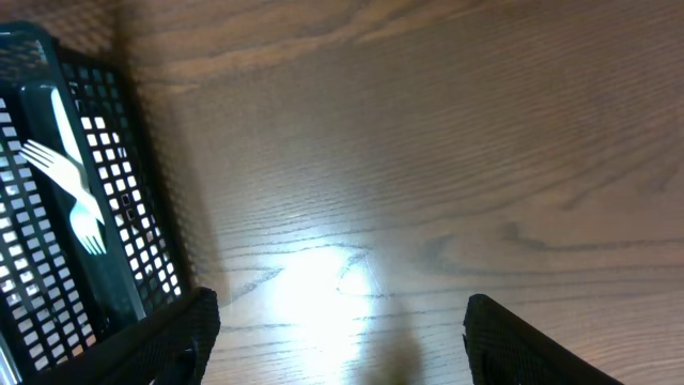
Of the spot at pixel (x=45, y=228) and the spot at pixel (x=141, y=345), the camera is closer to the spot at pixel (x=141, y=345).
The nearer to the camera, of the spot at pixel (x=591, y=338) and the spot at pixel (x=652, y=43), is the spot at pixel (x=652, y=43).
The depth of the spot at pixel (x=429, y=176) is 0.306 m.
From where the picture was taken, the spot at pixel (x=170, y=276) is about 0.317 m away.
From where the picture was taken, the spot at pixel (x=176, y=139) is about 0.314 m away.
The distance separating the spot at pixel (x=170, y=276) and the spot at pixel (x=45, y=228) is roughly 0.123 m.
The spot at pixel (x=176, y=139) and the spot at pixel (x=591, y=338) are 0.432 m apart.
